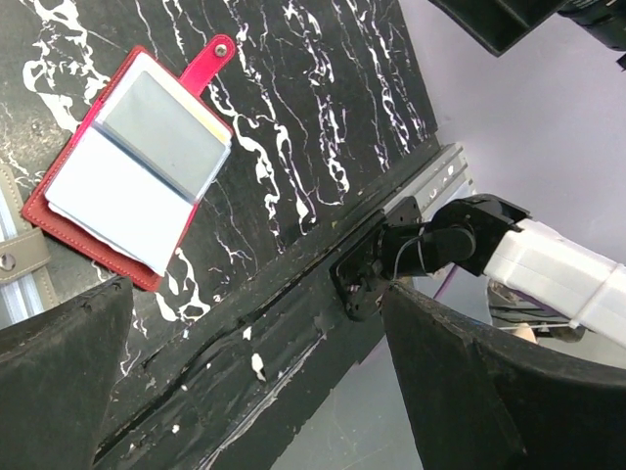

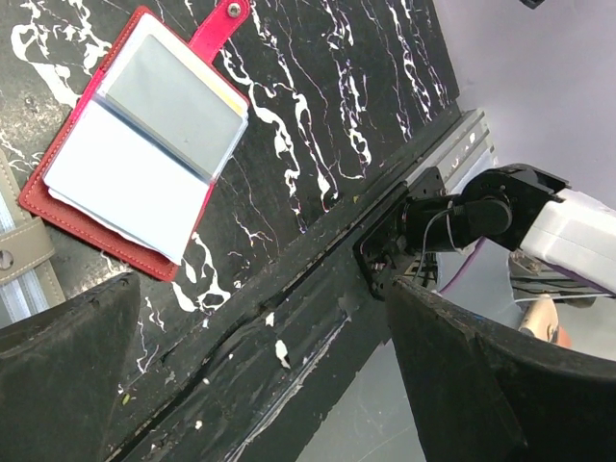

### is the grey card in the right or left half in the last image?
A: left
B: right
A: left

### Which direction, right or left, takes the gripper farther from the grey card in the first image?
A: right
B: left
A: right

